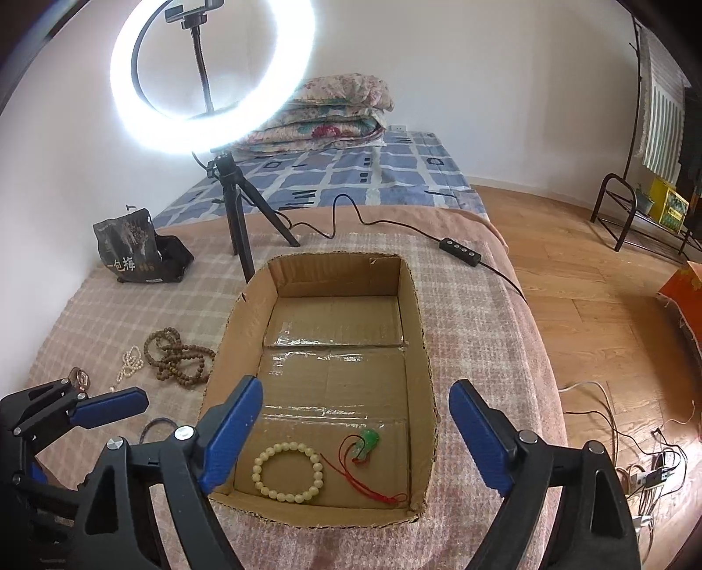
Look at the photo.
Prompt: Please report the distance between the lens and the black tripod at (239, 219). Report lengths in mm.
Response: Roughly 324 millimeters.

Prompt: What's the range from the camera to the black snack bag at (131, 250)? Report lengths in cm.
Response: Roughly 37.1 centimeters.

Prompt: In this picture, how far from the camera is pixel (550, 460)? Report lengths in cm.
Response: Roughly 5.3 centimeters.

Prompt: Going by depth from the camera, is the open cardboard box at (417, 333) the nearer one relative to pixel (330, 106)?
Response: Yes.

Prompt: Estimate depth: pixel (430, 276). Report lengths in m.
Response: Roughly 0.360 meters.

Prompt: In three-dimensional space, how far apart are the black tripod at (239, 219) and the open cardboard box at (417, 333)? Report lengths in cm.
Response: Roughly 26.6 centimeters.

